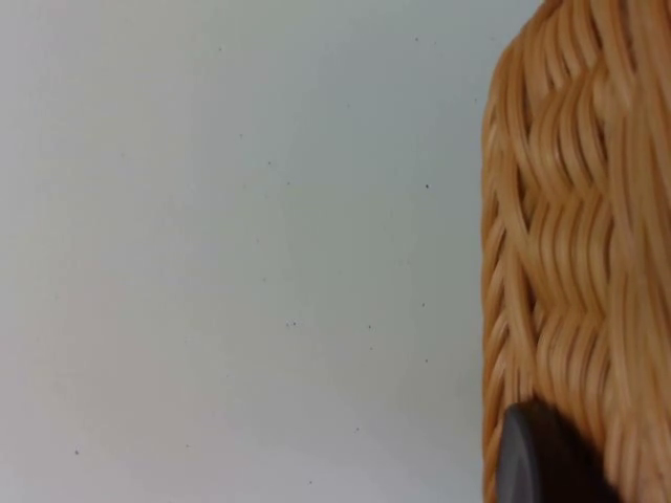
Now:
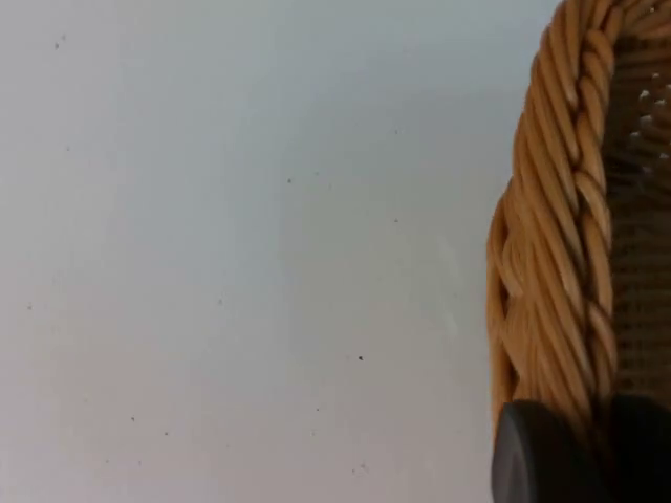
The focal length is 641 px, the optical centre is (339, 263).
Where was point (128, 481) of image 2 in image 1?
[258, 212]
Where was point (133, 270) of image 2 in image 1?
[297, 67]
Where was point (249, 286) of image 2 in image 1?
[370, 112]
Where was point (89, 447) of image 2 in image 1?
[237, 178]
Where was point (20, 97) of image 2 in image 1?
out of view
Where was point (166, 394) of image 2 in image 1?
[298, 163]
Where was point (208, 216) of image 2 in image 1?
[355, 51]
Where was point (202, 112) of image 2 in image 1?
out of view
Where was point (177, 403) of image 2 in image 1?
[304, 172]
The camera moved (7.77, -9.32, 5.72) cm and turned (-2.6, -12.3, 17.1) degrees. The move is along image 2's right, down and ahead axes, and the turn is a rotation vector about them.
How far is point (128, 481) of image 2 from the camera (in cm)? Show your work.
Match in image 1: (258, 212)
Lens distortion: small
Corrected for the turn = (258, 212) rotated by (2.6, 12.3, -17.1) degrees = (378, 189)
Parallax in y = 189 - 481 = -292 px
Pixels from centre = 189 - 263 = -74 px
Depth = (focal length × move down - pixels from centre × move ahead) / parallax = (641 × (-9.32) - (-74) × 5.72) / (-292) = (-5974.12 - (-423.28)) / (-292) = -5550.84 / (-292) = 19.0 cm
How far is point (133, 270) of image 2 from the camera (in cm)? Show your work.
Match in image 1: (297, 67)
Lens distortion: small
Corrected for the turn = (297, 67) rotated by (2.6, 12.3, -17.1) degrees = (372, 36)
Parallax in x = 372 - 133 = 239 px
Pixels from centre = 372 - 339 = 33 px
Depth = (focal length × move right - pixels from centre × move ahead) / parallax = (641 × 7.77 - 33 × 5.72) / 239 = (4980.57 - 188.76) / 239 = 4791.81 / 239 = 20.0 cm
